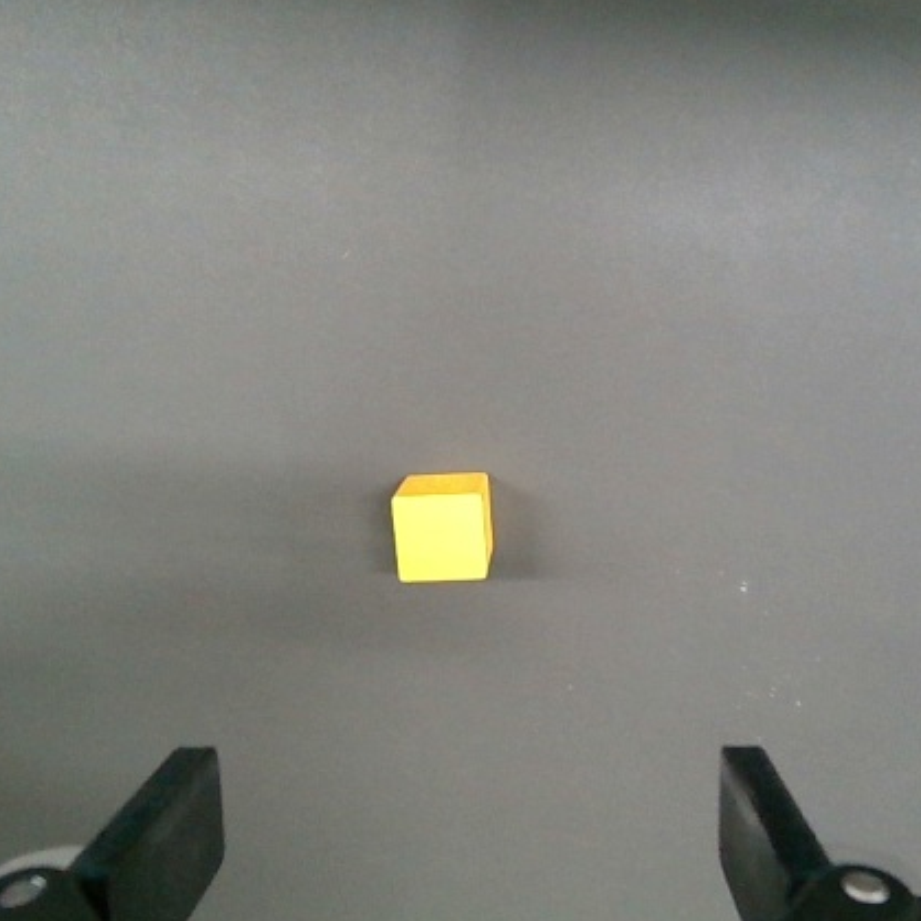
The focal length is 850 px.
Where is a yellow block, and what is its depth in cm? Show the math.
Pixel: (442, 517)
Edges: (395, 530), (491, 524)
Size in pixels = sqrt((491 - 395)^2 + (530 - 524)^2) = 96 px
Actual size ≈ 5.4 cm
Depth = focal length * actual size / size in pixels = 850 * 5.4 / 96 = 47.8 cm
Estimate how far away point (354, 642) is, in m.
0.545
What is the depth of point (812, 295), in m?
0.482
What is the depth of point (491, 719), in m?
0.554
